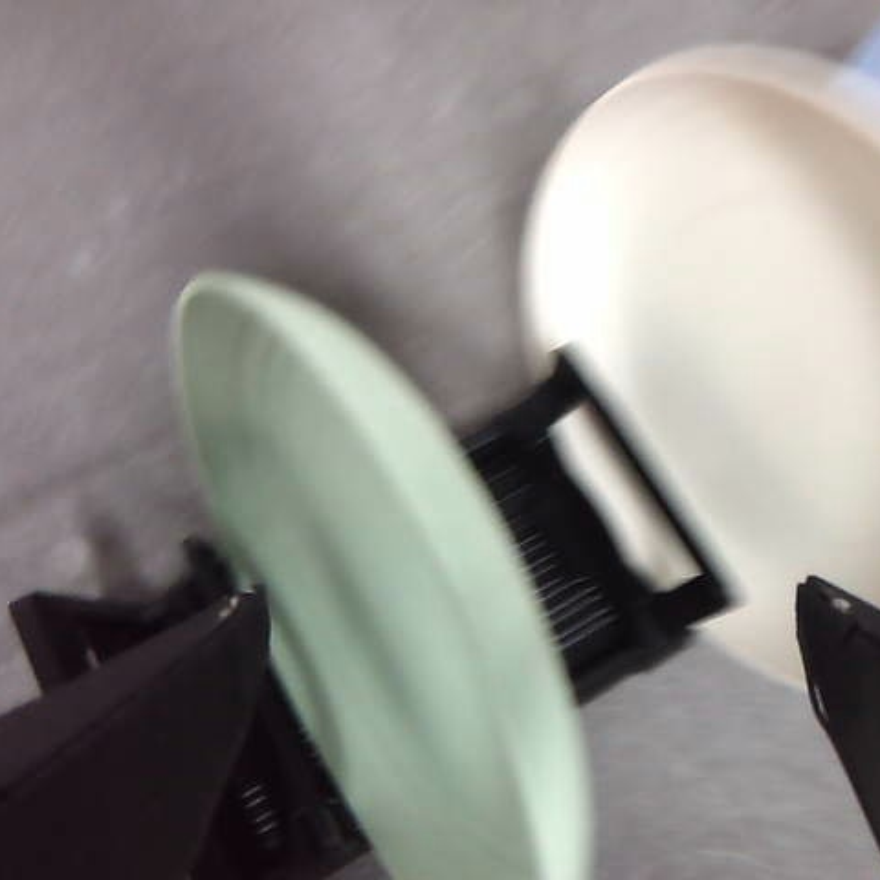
| the green plate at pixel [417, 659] sideways distance from gripper | left 3 centimeters |
| gripper advance needed to reach the green plate | 9 centimeters |
| Up or down in image to aim the jaws at the green plate | down |
